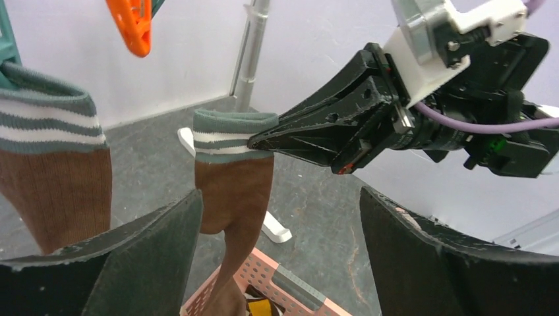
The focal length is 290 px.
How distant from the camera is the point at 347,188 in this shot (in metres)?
0.760

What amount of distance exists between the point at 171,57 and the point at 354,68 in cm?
62.5

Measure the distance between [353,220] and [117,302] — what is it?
0.641 metres

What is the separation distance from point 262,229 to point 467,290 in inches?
20.33

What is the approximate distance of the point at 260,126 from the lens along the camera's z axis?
0.244m

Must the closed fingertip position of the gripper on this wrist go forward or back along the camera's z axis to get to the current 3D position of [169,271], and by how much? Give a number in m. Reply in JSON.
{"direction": "back", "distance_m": 0.046}

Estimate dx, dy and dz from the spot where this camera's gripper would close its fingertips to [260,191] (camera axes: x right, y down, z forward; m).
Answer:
(-0.023, 0.016, 0.145)

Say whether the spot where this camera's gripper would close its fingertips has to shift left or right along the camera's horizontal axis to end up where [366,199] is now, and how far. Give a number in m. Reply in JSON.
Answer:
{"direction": "right", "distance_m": 0.041}

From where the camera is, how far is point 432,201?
76.6 centimetres

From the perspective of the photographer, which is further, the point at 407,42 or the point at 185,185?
the point at 185,185

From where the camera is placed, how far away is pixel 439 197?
2.469ft

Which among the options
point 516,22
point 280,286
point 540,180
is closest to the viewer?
point 516,22

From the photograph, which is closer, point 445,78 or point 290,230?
point 445,78

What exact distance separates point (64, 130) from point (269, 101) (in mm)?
804

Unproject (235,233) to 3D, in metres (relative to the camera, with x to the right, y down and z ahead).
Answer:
(-0.056, 0.086, 0.327)

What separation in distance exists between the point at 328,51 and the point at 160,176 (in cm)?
53.5

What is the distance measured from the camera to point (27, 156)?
15.9 cm

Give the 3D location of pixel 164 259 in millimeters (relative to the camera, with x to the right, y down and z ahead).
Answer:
(-42, 36, 100)

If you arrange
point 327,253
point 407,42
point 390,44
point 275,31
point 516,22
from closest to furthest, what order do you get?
point 516,22, point 407,42, point 390,44, point 327,253, point 275,31

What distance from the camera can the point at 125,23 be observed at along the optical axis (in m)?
0.183

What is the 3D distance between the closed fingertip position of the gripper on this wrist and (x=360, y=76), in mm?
119

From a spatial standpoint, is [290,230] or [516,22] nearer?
[516,22]

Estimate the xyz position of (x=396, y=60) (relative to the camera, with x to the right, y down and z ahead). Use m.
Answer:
(0.085, -0.074, 0.213)

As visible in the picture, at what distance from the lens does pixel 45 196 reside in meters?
0.181

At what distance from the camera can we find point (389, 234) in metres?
0.106

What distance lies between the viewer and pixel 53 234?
0.659 ft

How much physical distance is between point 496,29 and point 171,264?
200 mm
